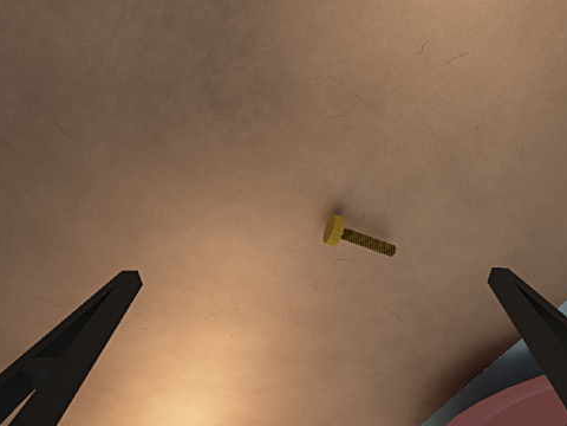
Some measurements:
Question: How much further from the lens than the spot at pixel (131, 90) is the spot at pixel (386, 234) in inches?
Answer: 0.8 in

Question: So how much further back is the spot at pixel (118, 399) than the bolt at (338, 232), then in inches?
Answer: 3.3 in

Question: Estimate the real-world distance between the spot at pixel (386, 234) and the bolt at (338, 232). [inches]
Answer: 1.0 in

Question: Tell me how far into the scene the spot at pixel (52, 13) sits, measured from the camera. [inches]
Answer: 4.1 in

Question: Does the spot at pixel (60, 259) fall at a range of less than 10 in from the camera?
Answer: yes

Question: I want to know how far the spot at pixel (43, 317) is from the camera. [inches]
Answer: 6.7 in

